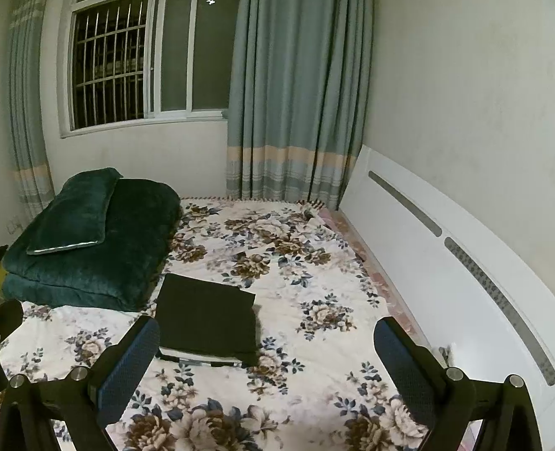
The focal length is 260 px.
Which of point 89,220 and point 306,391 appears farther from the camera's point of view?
point 89,220

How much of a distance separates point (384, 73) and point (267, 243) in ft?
4.008

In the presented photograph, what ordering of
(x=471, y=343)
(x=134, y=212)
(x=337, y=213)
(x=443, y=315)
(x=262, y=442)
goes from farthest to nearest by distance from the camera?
(x=337, y=213), (x=134, y=212), (x=443, y=315), (x=471, y=343), (x=262, y=442)

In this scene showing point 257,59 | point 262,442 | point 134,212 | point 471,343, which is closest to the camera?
point 262,442

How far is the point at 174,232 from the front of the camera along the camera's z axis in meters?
1.196

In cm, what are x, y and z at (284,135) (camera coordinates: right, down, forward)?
(4.7, -56.6, 153.8)

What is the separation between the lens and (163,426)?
45.4 centimetres

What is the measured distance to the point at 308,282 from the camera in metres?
1.000

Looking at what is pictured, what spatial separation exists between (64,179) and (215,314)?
5.941ft

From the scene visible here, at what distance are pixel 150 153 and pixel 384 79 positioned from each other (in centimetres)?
158.3

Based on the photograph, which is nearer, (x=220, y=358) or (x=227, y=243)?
(x=220, y=358)

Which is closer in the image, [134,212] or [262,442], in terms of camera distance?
[262,442]

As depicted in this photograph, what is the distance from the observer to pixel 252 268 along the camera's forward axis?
1.043 m

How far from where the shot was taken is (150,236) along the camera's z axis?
956mm

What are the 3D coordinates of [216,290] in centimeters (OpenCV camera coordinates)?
(-19.2, 20.2, 76.2)

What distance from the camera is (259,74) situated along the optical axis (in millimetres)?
1329

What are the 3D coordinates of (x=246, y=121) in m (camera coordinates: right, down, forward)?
(-0.182, -0.641, 1.469)

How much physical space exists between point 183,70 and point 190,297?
1.498 metres

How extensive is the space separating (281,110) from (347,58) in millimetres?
558

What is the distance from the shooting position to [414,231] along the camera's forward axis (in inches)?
39.94

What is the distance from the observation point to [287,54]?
1.273 m

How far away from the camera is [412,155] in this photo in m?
1.079

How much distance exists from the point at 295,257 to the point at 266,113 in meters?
0.923
